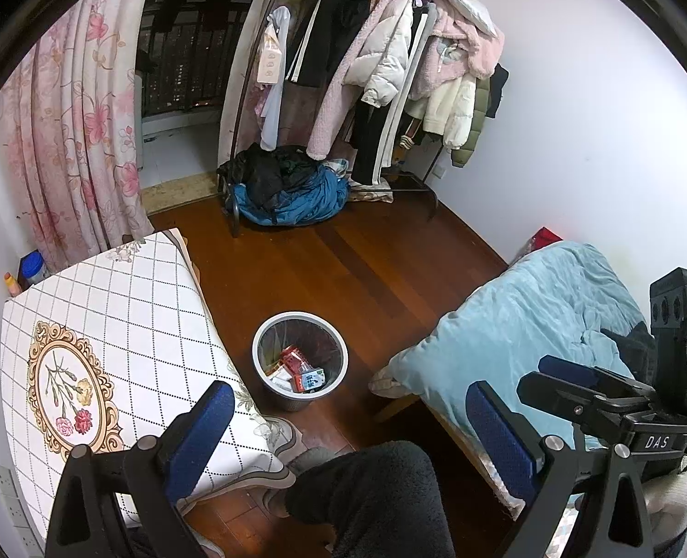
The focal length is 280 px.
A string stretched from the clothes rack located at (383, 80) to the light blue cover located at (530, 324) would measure 943 millimetres.
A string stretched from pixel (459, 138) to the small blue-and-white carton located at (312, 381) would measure 1268 millimetres.
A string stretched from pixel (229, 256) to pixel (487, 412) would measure 1217 millimetres.
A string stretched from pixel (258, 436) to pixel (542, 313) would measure 740 millimetres.
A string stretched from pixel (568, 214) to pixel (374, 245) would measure 1252 millimetres.
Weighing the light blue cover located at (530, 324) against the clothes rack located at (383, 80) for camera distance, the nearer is the light blue cover.
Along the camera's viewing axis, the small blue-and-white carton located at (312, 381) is 732 millimetres out.
